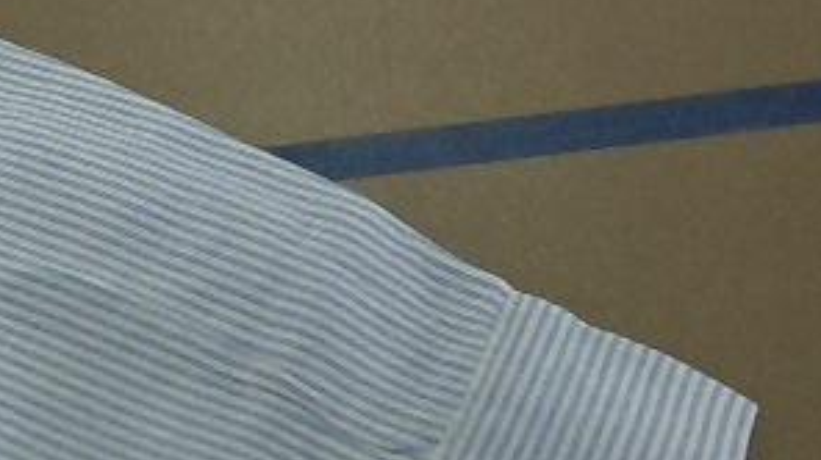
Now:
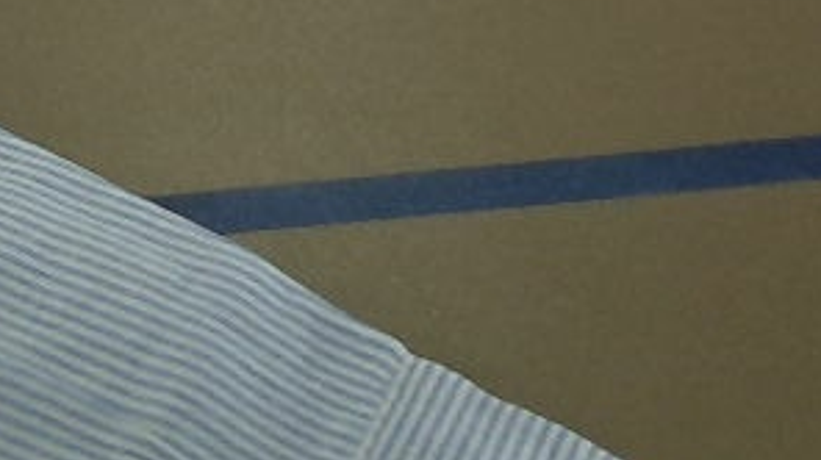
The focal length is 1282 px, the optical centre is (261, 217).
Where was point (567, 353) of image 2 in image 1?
[666, 284]
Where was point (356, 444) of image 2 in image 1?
[470, 373]
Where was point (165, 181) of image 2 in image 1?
[280, 132]
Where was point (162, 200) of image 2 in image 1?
[278, 151]
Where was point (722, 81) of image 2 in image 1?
[811, 20]
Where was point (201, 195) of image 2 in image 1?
[315, 144]
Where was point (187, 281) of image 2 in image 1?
[306, 225]
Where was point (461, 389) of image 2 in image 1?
[564, 321]
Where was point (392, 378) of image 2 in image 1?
[499, 312]
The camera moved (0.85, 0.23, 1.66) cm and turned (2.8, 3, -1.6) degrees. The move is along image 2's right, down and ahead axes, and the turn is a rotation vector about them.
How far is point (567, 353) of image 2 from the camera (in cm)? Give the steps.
In image 1: (666, 284)
Lens distortion: small
Corrected for the turn = (666, 284) rotated by (-2.8, -3, 1.6) degrees = (592, 356)
Parallax in x = 592 − 567 = 25 px
Pixels from centre = 592 − 261 = 331 px
Depth = (focal length × move right − pixels from centre × move ahead) ÷ parallax = (1282 × 0.85 − 331 × 1.66) ÷ 25 = (1089.7 − 549.46) ÷ 25 = 540.24 ÷ 25 = 21.6 cm
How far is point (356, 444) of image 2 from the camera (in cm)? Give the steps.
In image 1: (470, 373)
Lens distortion: small
Corrected for the turn = (470, 373) rotated by (-2.8, -3, 1.6) degrees = (398, 441)
Parallax in x = 398 − 356 = 42 px
Pixels from centre = 398 − 261 = 137 px
Depth = (focal length × move right − pixels from centre × move ahead) ÷ parallax = (1282 × 0.85 − 137 × 1.66) ÷ 42 = (1089.7 − 227.42) ÷ 42 = 862.28 ÷ 42 = 20.5 cm
